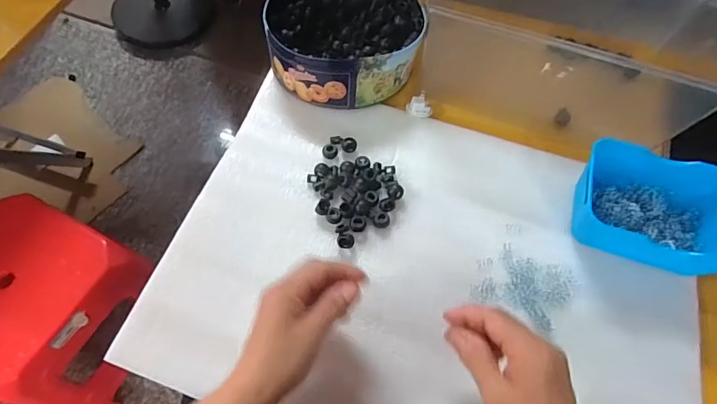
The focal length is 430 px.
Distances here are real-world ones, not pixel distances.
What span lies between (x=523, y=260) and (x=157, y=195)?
904mm

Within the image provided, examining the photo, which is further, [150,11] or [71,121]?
[150,11]

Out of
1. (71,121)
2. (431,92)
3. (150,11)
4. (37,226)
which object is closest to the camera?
(431,92)

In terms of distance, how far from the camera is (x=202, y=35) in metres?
1.235

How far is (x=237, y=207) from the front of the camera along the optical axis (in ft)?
1.501

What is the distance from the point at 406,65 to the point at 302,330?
34.1cm

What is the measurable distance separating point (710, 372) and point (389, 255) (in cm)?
32.6

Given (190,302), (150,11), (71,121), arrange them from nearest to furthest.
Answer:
(190,302) → (71,121) → (150,11)

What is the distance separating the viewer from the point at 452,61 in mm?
565

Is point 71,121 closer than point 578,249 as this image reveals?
No

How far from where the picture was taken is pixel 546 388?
303 millimetres

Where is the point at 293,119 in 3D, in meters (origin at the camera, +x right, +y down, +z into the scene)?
(-0.081, -0.102, 0.522)

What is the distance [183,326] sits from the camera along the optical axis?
407 millimetres

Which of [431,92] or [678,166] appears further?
[431,92]

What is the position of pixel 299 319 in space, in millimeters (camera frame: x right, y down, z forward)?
(-46, 88, 326)

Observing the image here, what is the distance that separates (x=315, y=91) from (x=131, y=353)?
33.6 cm

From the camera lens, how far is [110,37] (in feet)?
4.202

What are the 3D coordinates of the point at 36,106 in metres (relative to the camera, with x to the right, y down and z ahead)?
(-0.892, -0.264, 1.135)

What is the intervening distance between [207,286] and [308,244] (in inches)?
4.26

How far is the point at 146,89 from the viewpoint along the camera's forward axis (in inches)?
46.69

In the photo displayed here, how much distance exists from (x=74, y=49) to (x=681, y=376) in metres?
1.558

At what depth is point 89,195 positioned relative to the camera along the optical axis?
1030 millimetres

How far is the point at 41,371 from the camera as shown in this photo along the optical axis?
0.608 m
